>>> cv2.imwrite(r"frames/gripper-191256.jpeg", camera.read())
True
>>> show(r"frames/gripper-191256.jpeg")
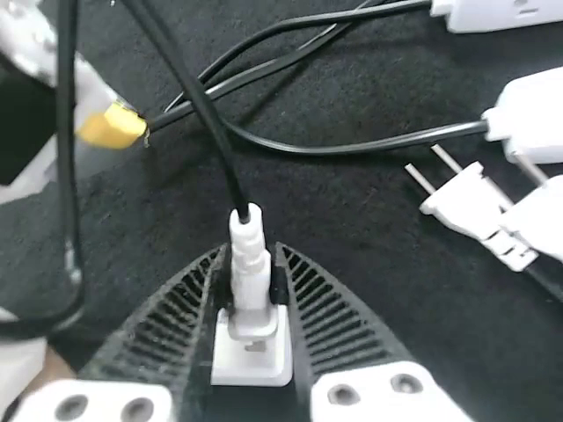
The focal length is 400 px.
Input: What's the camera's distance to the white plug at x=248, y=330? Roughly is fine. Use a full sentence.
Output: The range from the camera to the white plug at x=248, y=330 is 12 centimeters.
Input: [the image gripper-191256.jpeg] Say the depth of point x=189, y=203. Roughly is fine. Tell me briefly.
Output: The range from the camera to point x=189, y=203 is 18 centimeters.
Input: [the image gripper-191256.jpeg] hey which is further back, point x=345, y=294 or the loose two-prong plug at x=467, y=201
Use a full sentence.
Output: Between point x=345, y=294 and the loose two-prong plug at x=467, y=201, the more distant from the lens is the loose two-prong plug at x=467, y=201.
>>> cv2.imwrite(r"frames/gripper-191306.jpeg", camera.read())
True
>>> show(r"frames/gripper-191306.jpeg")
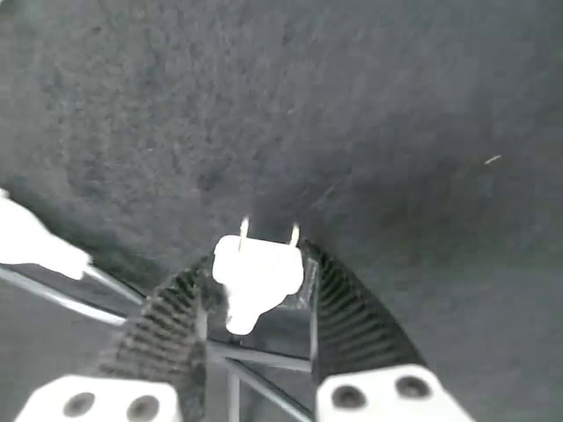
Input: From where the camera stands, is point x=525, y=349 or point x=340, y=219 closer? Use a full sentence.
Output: From the camera's viewpoint, the closer of point x=525, y=349 and point x=340, y=219 is point x=340, y=219.
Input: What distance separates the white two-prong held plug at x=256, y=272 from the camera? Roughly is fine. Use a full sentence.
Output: In this image, the depth of the white two-prong held plug at x=256, y=272 is roughly 12 centimeters.
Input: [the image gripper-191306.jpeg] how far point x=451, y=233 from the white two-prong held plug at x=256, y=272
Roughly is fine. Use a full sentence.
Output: The estimated distance from the white two-prong held plug at x=256, y=272 to point x=451, y=233 is 7 centimeters.
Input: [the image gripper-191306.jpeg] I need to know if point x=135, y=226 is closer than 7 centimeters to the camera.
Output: No
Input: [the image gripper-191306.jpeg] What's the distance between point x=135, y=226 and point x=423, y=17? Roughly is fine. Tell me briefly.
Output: Straight-line distance, point x=135, y=226 to point x=423, y=17: 11 centimeters.
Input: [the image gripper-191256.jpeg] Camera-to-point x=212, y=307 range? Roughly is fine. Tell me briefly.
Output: Looking through the camera, point x=212, y=307 is about 10 centimeters away.
